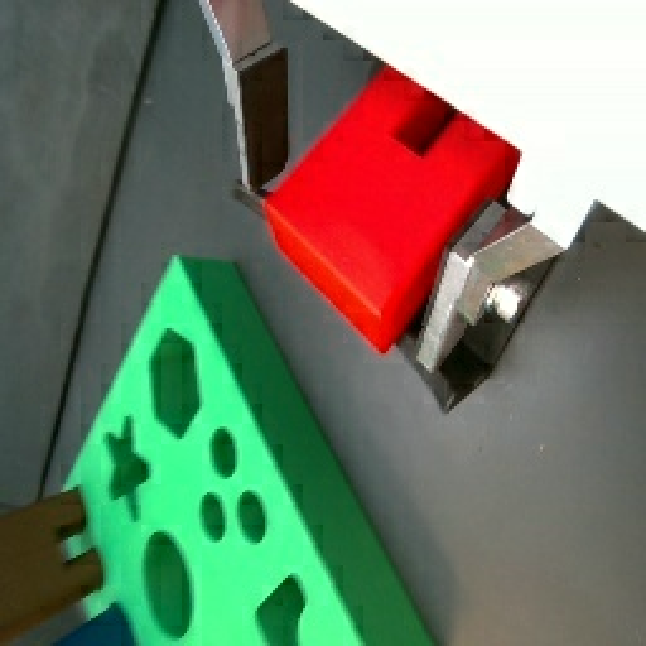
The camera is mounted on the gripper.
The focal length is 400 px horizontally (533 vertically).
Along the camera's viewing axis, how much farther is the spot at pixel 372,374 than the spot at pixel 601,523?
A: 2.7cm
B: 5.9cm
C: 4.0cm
B
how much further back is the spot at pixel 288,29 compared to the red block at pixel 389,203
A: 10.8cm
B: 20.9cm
A
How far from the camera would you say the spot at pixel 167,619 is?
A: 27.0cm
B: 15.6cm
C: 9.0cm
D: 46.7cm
A
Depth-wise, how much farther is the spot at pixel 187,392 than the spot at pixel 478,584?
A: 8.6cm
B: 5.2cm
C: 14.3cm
A
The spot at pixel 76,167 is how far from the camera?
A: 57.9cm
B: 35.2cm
B
